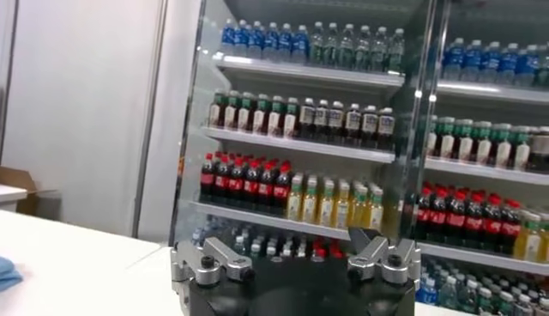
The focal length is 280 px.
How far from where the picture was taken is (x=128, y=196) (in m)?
2.12

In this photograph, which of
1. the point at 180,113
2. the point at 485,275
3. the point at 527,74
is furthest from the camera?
the point at 180,113

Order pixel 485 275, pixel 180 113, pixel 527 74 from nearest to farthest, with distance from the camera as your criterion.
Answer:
pixel 527 74
pixel 485 275
pixel 180 113

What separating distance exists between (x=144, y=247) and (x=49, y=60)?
2.40 m

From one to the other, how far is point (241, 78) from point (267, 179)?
25.86 inches

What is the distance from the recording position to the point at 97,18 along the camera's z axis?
2.13 metres

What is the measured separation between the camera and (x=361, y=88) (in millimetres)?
1413

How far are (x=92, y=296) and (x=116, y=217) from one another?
198.4cm

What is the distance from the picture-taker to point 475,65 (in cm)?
118.2

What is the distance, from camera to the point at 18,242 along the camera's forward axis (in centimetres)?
52.2

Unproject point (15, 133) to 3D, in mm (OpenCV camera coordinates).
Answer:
(-2063, -231, 2236)

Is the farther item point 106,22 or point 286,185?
point 106,22

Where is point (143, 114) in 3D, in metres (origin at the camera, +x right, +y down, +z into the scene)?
(-0.976, -0.356, 2.101)

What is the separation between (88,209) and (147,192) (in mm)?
518

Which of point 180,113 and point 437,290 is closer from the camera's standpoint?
point 437,290

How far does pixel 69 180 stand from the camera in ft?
7.16

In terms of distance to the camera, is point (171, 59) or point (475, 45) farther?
point (171, 59)

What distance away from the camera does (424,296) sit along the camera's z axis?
117.9 centimetres

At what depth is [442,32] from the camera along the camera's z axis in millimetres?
1103

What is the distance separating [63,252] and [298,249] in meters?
0.99

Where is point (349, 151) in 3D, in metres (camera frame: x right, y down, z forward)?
(0.328, -0.048, 1.241)

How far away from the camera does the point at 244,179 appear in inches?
51.78

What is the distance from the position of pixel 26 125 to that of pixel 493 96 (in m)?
3.06
